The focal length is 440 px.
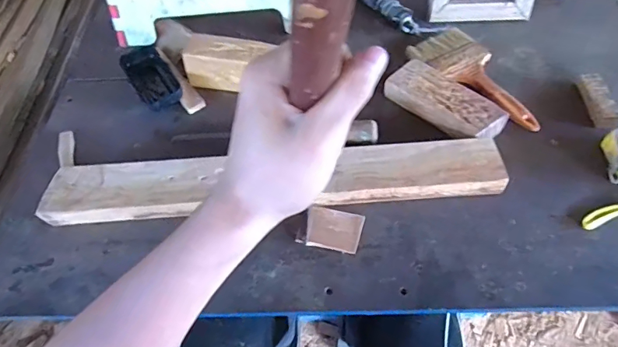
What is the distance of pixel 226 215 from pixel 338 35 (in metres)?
0.12

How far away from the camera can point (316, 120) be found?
22.4cm

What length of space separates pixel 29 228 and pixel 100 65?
0.26 meters

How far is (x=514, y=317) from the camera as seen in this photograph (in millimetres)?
1124

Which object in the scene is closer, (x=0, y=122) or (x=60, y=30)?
(x=0, y=122)

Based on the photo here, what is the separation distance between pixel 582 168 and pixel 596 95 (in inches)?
4.21

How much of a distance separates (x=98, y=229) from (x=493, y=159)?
42.1 cm

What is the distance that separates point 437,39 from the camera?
23.68 inches

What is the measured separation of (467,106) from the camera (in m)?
0.51

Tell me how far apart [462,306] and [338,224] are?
139 millimetres

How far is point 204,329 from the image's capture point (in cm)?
52.9

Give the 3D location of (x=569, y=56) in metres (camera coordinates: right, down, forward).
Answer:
(0.347, -0.156, 0.592)

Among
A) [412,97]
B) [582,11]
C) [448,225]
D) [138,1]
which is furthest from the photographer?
[582,11]

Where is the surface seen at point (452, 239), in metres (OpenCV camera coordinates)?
(0.143, 0.066, 0.444)

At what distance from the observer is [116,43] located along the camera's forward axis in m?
0.63

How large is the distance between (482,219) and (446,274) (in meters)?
0.08

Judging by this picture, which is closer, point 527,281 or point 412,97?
point 527,281

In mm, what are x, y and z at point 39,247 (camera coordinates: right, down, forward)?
(-277, 75, 456)

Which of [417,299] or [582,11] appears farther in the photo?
[582,11]

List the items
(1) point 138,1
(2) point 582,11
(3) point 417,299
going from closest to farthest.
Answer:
(3) point 417,299 < (1) point 138,1 < (2) point 582,11

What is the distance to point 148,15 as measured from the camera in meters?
0.60

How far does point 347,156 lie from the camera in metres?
0.47

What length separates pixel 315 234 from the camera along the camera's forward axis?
44.4 centimetres
